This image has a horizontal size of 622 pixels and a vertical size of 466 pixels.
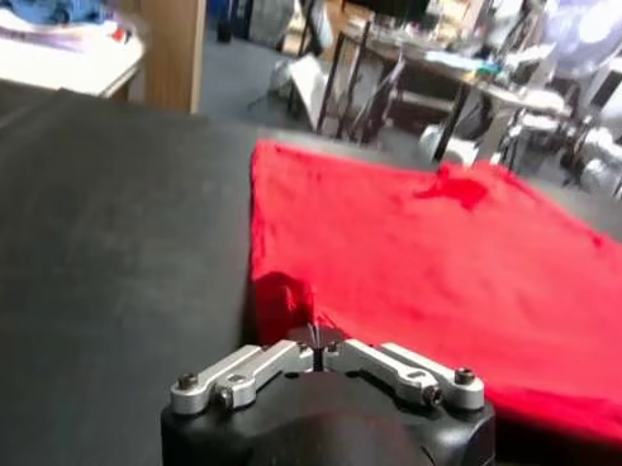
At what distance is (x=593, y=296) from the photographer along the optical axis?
17.11 inches

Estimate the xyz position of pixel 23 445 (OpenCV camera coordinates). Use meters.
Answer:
(-0.137, 0.101, 0.191)

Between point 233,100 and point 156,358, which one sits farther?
point 233,100

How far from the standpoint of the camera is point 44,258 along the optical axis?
29.9cm

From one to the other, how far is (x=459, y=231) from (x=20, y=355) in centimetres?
43.6

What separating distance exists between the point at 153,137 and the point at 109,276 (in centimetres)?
27.7

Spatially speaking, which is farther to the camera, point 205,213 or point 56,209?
point 205,213

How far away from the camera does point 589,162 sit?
6.200 ft

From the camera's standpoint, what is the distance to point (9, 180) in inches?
14.59

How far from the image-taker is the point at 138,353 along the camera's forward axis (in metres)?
0.252

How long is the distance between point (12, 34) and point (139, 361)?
2.602ft

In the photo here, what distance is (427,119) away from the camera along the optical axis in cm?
401.2

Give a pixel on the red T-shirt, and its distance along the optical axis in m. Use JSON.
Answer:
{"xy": [461, 279], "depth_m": 0.400}

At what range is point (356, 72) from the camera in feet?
7.391

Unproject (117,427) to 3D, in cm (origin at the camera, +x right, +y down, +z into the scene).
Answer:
(-10.0, 10.0, 21.0)

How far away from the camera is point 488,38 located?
2.706m

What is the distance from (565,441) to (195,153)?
458 mm
